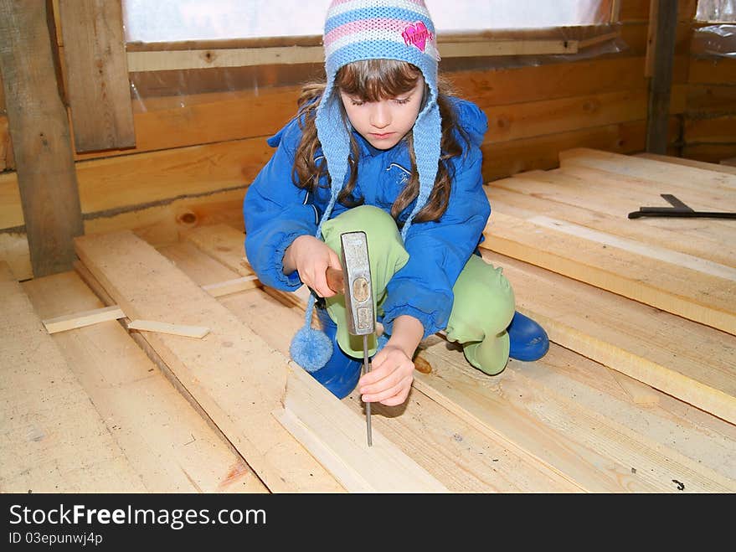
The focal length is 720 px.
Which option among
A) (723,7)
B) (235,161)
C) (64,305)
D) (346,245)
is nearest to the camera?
(346,245)

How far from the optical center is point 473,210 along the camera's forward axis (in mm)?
1690

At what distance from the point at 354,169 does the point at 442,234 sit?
0.26 metres

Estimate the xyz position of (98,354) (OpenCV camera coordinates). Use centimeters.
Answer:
(-71, 21, 191)

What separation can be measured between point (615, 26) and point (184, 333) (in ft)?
9.44

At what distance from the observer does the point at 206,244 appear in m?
2.68

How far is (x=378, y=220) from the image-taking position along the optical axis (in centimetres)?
154

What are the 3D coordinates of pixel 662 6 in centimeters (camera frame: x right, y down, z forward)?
(155, -142, 379)

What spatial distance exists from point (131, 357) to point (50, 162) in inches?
36.3

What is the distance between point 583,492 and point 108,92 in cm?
199

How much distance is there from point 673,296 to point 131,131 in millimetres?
1858

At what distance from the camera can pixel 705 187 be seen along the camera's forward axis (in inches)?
120

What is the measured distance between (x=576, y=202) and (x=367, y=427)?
1820 mm

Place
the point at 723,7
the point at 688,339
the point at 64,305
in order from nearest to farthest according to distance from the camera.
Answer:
the point at 688,339, the point at 64,305, the point at 723,7

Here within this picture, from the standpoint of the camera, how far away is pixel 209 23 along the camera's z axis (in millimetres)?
2618

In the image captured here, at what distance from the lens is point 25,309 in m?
2.07

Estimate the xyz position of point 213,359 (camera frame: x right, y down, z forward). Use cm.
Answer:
(-38, 21, 178)

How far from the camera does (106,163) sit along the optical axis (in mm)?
2549

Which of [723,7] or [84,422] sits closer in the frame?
[84,422]

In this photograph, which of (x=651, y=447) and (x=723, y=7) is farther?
(x=723, y=7)

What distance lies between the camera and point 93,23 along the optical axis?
2.37 meters

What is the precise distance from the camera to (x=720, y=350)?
5.91 ft

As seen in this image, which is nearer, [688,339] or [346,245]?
[346,245]
